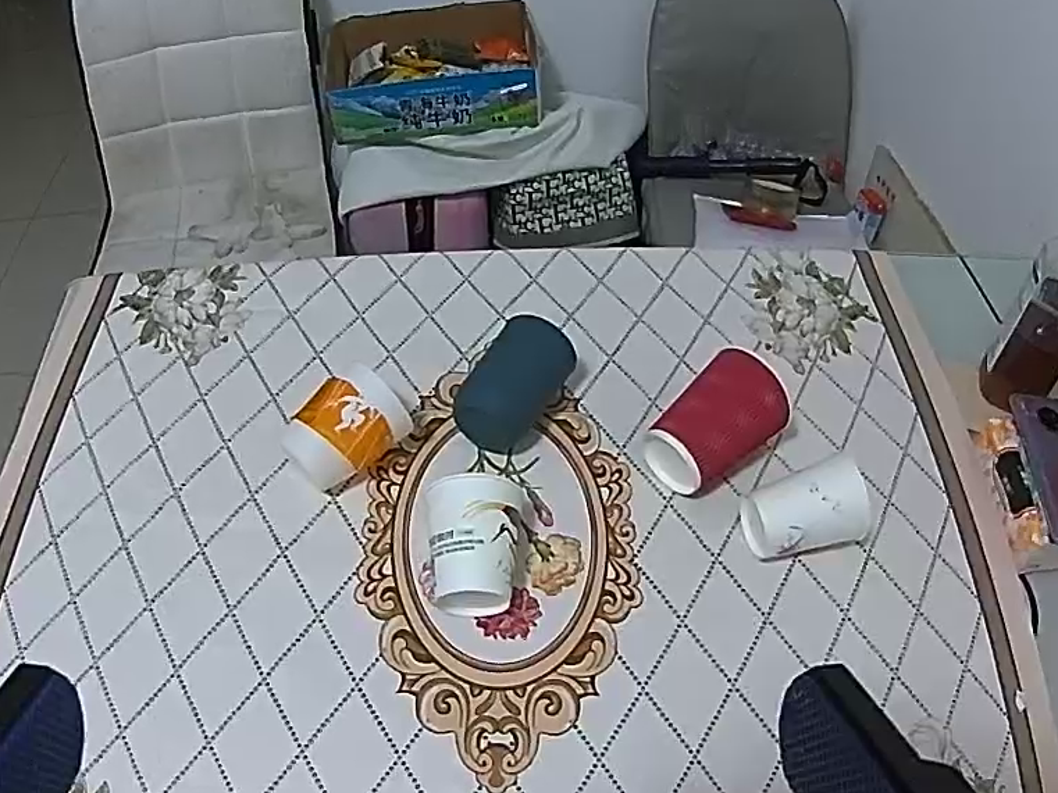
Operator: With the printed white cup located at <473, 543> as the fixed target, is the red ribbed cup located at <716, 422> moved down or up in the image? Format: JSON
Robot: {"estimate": "down"}
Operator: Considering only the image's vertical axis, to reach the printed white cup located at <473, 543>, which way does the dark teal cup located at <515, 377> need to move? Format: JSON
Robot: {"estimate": "down"}
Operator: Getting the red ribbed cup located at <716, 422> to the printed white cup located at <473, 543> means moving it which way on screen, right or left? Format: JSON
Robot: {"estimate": "left"}
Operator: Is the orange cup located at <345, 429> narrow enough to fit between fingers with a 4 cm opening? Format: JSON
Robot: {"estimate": false}
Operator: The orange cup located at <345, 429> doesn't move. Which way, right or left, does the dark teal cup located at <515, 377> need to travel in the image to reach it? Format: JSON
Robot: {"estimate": "left"}
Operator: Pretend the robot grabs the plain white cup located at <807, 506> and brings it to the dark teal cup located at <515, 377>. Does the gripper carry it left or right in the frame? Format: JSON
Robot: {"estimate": "left"}
